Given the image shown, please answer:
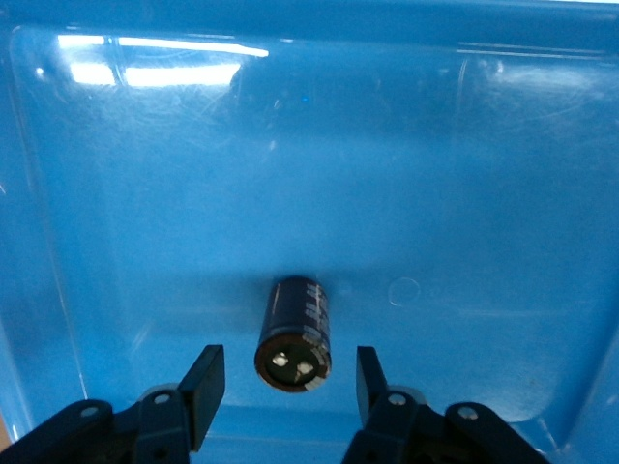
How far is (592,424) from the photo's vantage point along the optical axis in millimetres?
208

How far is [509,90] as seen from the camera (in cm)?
14.9

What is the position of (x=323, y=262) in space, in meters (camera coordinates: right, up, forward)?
(0.005, -0.012, 0.179)

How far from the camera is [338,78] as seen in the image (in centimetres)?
14.8

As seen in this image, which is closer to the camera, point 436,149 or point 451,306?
point 436,149

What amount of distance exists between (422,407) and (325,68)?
127mm

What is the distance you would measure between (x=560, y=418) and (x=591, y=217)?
0.125 m

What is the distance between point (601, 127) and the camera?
0.507ft

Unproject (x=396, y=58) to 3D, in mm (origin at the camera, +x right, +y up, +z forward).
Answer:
(32, 69, 145)

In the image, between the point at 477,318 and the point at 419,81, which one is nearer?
the point at 419,81

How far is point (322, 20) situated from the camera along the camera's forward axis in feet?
0.444

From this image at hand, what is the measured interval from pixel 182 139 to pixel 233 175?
2.6 centimetres

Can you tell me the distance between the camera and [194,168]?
16.2 centimetres

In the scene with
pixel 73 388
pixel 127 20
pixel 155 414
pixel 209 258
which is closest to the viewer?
pixel 155 414

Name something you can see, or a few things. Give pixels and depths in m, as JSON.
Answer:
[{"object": "blue tray", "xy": [146, 192], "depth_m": 0.166}, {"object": "capacitor", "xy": [293, 334], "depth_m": 0.142}]

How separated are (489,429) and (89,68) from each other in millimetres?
186

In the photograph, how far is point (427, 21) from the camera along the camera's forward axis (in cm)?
13.7

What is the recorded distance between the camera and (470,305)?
0.615 feet
